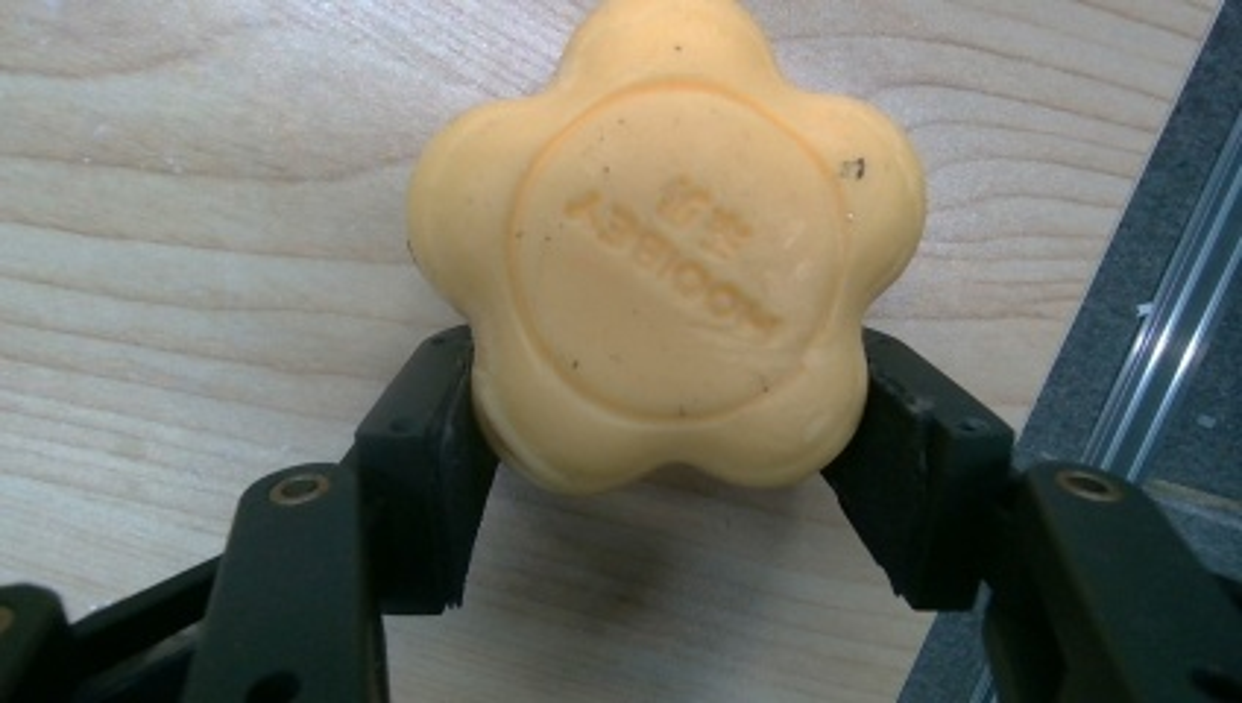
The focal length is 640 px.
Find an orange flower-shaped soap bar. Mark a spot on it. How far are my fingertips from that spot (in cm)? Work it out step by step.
Where the fingertips would meet: at (670, 388), depth ≈ 11.2 cm
Orange flower-shaped soap bar: at (666, 212), depth ≈ 6.2 cm
Ahead = object depth − fingertip depth = 6.2 − 11.2 = -5.0 cm
Right of the fingertips ≈ -0.4 cm
Down from the fingertips ≈ -2.0 cm
Distance = √(ahead² + right² + down²) = √((-5.0)² + (-0.4)² + (-2.0)²) = 5.4 cm
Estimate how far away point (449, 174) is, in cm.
6.4
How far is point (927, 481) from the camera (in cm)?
7.2
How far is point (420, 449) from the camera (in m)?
0.066
